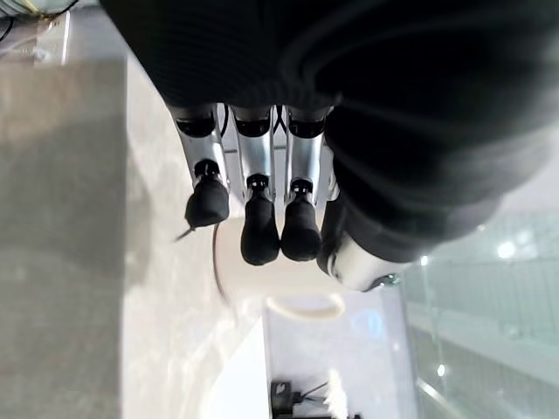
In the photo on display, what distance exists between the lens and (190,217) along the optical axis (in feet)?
0.40

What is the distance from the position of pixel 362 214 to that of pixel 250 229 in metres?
0.07

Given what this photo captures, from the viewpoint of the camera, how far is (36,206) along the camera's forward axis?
0.13 m

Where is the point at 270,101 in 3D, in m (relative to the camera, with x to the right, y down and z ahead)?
(-0.003, -0.030, 0.065)

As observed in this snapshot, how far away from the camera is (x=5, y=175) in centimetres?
13.7

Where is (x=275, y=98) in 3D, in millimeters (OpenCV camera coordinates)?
(-2, -30, 62)

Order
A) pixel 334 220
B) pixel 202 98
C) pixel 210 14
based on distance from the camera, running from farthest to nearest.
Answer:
pixel 334 220 → pixel 202 98 → pixel 210 14

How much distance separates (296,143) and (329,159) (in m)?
0.02

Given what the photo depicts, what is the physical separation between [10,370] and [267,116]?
0.532ft

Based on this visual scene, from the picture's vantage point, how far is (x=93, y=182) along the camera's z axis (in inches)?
5.38

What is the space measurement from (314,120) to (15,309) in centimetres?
15.9

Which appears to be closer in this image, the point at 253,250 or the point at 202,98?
the point at 202,98

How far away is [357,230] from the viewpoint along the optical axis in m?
0.09

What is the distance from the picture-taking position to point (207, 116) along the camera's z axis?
0.331 feet

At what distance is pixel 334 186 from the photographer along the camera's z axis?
0.11 meters

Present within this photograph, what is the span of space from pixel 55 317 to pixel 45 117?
0.10 meters

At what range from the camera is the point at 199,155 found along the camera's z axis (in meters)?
0.13

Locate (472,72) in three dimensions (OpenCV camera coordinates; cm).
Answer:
(2.7, -2.2, 3.9)

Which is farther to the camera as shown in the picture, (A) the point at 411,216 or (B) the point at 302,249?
(B) the point at 302,249

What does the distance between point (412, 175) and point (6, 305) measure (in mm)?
178

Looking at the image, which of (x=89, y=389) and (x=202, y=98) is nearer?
(x=202, y=98)

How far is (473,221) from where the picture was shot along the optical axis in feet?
0.21

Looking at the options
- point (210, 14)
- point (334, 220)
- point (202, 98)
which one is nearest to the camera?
point (210, 14)
